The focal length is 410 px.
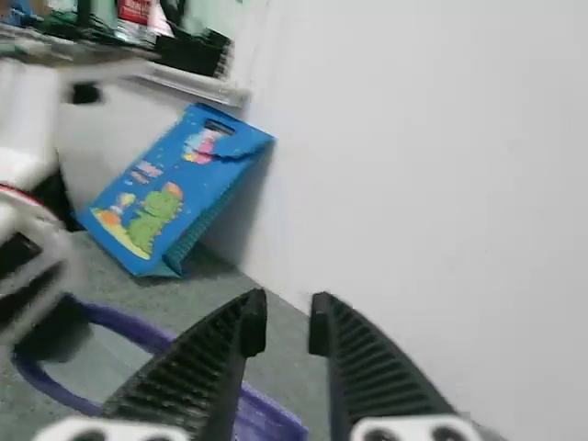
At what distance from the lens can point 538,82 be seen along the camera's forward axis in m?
0.409

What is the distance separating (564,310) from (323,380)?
0.797 feet

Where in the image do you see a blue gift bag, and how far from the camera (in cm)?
(175, 201), 61.3 cm

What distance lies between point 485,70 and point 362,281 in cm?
27.6

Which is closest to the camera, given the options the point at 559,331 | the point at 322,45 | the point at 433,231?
the point at 559,331

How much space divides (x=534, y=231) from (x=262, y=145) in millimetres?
387

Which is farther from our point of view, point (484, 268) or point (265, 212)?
point (265, 212)

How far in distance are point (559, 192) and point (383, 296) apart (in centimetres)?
21.6

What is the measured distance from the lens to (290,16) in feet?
2.046

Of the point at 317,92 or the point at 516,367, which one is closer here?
the point at 516,367

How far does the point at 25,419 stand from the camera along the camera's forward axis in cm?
31.4

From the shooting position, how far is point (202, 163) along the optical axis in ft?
2.153

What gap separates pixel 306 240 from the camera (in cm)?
57.5

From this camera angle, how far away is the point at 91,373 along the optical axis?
0.374 metres

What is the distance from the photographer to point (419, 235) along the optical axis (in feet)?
1.562

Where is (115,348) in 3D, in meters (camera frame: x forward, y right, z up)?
(0.409, -0.184, -0.125)

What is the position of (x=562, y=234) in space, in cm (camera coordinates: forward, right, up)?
(38.8, 24.2, -1.3)

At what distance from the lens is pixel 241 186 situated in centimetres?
65.7
